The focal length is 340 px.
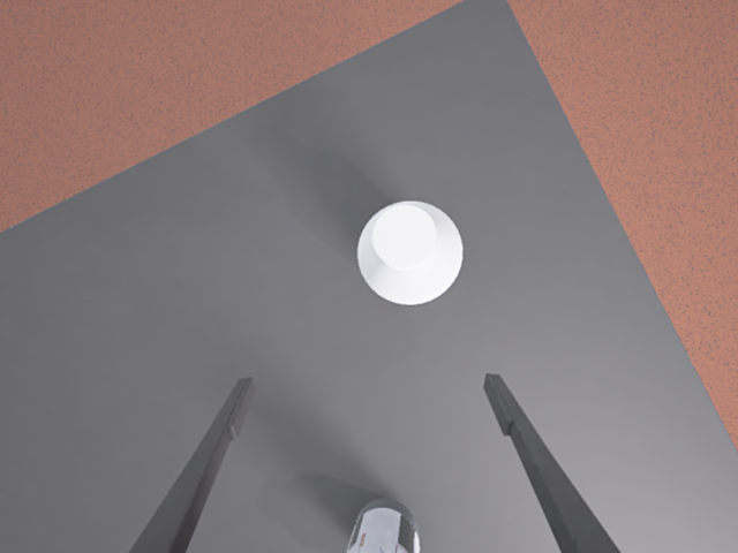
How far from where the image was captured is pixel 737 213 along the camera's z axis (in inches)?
41.01

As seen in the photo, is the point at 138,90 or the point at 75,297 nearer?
the point at 75,297

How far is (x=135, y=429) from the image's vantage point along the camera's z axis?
358 millimetres

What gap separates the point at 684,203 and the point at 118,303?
4.838 feet

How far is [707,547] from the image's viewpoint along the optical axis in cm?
26.9

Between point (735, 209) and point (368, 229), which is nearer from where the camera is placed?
point (368, 229)

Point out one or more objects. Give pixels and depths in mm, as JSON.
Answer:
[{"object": "bottle", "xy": [407, 249], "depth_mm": 158}]

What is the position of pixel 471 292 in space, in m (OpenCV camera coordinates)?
(0.095, 0.014, 0.313)

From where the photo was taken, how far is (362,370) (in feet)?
1.063

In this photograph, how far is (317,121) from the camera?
351mm

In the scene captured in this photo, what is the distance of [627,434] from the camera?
28.4cm

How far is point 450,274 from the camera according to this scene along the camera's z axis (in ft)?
0.650

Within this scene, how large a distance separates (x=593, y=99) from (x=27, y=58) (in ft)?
7.848

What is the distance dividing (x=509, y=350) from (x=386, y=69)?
0.300m

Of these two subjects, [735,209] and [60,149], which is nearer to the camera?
[735,209]

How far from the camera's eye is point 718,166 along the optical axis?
106.0 centimetres

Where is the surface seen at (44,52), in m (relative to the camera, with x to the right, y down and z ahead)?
(-1.474, -1.019, 1.533)

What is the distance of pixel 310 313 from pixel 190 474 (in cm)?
25.0
